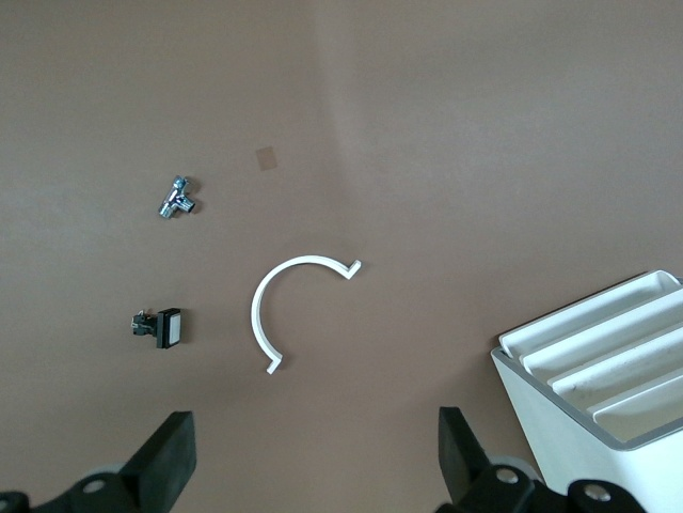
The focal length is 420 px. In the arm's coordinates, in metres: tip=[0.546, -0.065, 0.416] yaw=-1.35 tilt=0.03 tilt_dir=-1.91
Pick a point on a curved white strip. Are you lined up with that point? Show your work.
Curved white strip: pixel (312, 259)
Spot straight below the gripper: (330, 274)
Gap right in the image ≈ -0.026 m
Gap up in the image ≈ 0.023 m
Image right, in the arm's axes = (cos(yaw), sin(yaw)) = (cos(-1.35), sin(-1.35)) = (0.219, -0.976)
Image up, in the arm's axes = (-sin(yaw), cos(yaw)) = (0.976, 0.219)
Move = gap right × image right + gap up × image up = -0.026 × (0.219, -0.976) + 0.023 × (0.976, 0.219) = (0.017, 0.030) m
Target = tip + move = (0.546, -0.065) + (0.017, 0.030) = (0.563, -0.035) m
Length of the move = √(0.017² + 0.030²) = 0.034 m
Lined up (within 0.02 m)? 0.034 ≥ 0.02, so no
